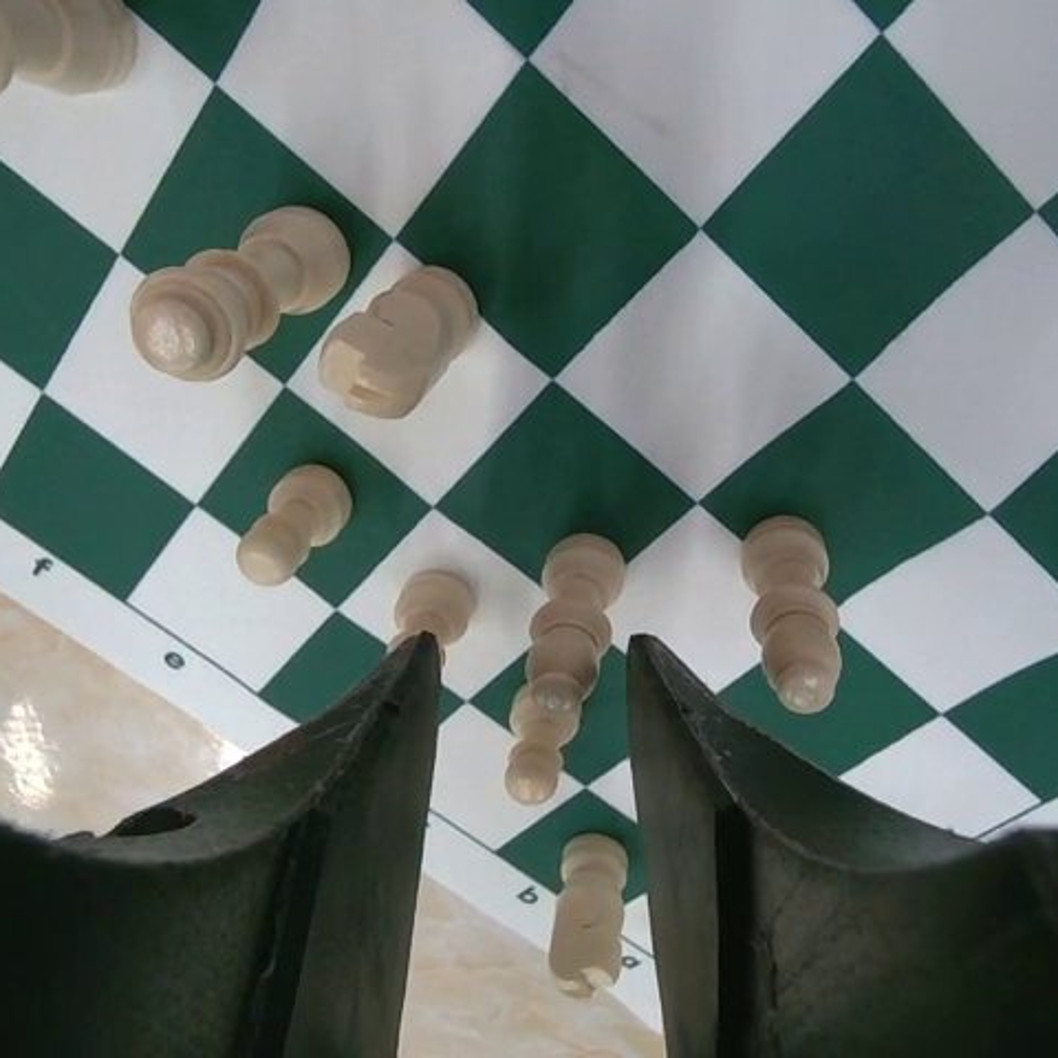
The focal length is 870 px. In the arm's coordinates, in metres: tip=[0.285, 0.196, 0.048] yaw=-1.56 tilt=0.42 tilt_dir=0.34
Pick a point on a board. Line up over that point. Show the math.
Board: at (818, 201)
Going straight down, the gripper lands at: (533, 653)
Gap right in the image ≈ 0.041 m
Gap up in the image ≈ 0.072 m
Image right, in the arm's axes = (cos(yaw), sin(yaw)) = (cos(-1.56), sin(-1.56)) = (0.011, -1.000)
Image up, in the arm's axes = (-sin(yaw), cos(yaw)) = (1.000, 0.011)
Move = gap right × image right + gap up × image up = 0.041 × (0.011, -1.000) + 0.072 × (1.000, 0.011) = (0.072, -0.040) m
Goal = tip + move = (0.285, 0.196) + (0.072, -0.040) = (0.357, 0.156) m
Length of the move = √(0.072² + (-0.040)²) = 0.082 m
Already lined up (within 0.02 m)? 0.082 ≥ 0.02, so no
